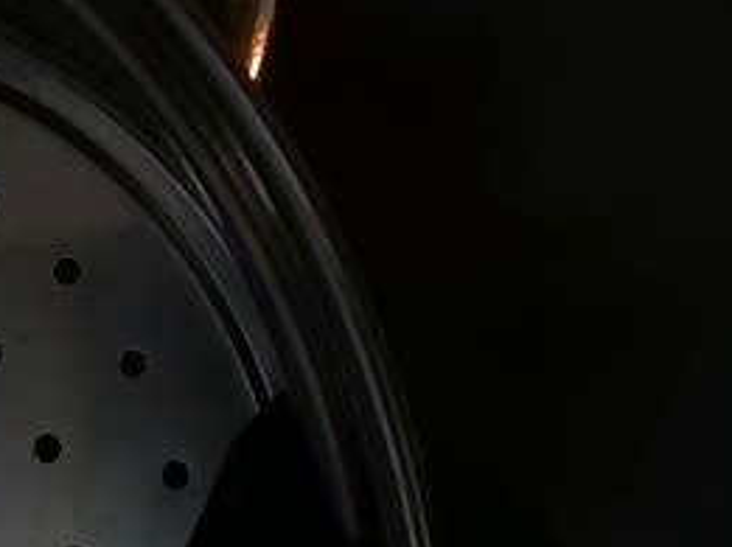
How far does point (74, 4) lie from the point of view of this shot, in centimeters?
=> roughly 9.0 centimeters
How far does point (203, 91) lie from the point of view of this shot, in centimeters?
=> roughly 8.1 centimeters
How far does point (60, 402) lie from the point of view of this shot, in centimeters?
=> roughly 16.3 centimeters
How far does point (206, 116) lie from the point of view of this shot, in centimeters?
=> roughly 8.1 centimeters
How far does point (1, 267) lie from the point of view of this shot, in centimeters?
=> roughly 16.5 centimeters
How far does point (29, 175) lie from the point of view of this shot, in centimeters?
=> roughly 16.2 centimeters
